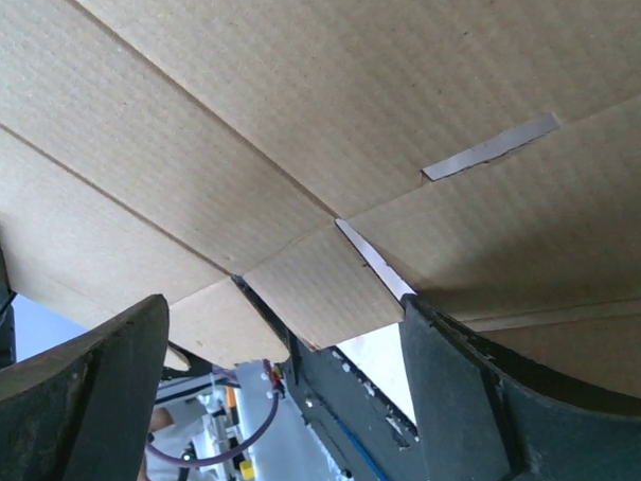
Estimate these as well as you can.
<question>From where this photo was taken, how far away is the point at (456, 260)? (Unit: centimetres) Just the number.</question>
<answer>12.2</answer>
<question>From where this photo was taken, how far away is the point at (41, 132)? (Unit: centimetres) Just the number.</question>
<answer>12.1</answer>
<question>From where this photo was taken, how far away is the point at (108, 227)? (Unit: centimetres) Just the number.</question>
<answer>15.1</answer>
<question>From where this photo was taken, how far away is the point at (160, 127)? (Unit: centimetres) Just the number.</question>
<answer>11.0</answer>
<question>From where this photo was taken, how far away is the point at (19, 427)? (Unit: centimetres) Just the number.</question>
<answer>6.3</answer>
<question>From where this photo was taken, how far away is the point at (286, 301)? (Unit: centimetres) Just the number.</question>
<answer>15.8</answer>
